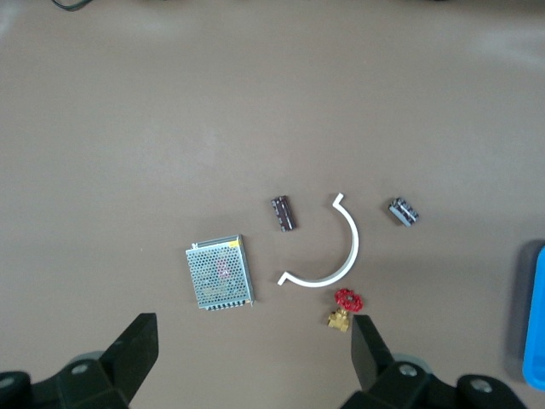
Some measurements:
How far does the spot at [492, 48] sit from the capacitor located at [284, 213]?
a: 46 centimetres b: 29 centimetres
a
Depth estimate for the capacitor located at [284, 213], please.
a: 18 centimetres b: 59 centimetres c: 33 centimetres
b
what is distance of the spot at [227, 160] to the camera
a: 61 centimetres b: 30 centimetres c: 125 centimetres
a
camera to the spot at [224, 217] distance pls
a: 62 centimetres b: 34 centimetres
a
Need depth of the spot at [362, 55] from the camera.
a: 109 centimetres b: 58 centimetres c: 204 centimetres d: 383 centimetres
b
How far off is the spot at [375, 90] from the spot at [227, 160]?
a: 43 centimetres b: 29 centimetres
b
